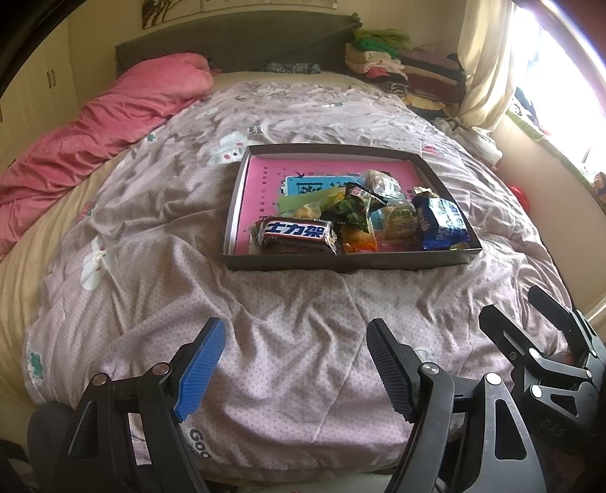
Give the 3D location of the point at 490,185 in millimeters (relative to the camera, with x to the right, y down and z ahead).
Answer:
(440, -171, 382)

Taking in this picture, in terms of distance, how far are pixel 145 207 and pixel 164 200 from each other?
32mm

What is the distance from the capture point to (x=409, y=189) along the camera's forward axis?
1.074 feet

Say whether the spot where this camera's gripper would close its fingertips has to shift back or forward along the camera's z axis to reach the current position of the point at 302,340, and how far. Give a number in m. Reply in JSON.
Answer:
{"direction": "forward", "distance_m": 0.063}

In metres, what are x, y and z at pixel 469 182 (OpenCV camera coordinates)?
(0.334, -0.150, 0.350)

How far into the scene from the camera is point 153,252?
0.772ft

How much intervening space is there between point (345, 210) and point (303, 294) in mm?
91

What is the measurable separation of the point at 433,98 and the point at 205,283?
6.467 ft

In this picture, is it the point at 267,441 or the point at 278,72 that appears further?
the point at 278,72

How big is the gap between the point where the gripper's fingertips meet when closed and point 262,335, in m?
0.072

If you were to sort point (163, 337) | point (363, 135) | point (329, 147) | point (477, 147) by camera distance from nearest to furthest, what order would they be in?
point (163, 337) < point (329, 147) < point (363, 135) < point (477, 147)

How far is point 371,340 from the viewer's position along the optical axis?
0.104 meters

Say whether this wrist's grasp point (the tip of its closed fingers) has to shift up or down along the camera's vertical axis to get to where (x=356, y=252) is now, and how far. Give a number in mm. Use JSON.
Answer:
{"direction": "up", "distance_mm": 42}

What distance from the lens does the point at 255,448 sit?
13.7cm

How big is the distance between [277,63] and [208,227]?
1.814 metres

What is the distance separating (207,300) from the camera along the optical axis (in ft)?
0.619

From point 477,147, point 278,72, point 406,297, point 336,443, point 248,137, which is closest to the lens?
point 336,443

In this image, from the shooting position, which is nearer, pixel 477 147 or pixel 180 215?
pixel 180 215

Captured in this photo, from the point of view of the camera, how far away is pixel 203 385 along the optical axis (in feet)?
0.257

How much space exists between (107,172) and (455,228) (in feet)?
2.195

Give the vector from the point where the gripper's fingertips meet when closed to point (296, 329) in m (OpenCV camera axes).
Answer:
(-0.002, 0.026, 0.068)

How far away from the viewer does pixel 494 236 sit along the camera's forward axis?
0.992 feet

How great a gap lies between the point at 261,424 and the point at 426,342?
168 millimetres

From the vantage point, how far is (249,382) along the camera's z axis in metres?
0.163

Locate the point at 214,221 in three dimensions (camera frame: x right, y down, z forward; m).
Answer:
(-0.099, -0.045, 0.262)

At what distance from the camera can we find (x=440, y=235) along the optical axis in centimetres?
21.6

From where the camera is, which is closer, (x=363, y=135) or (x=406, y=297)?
(x=406, y=297)
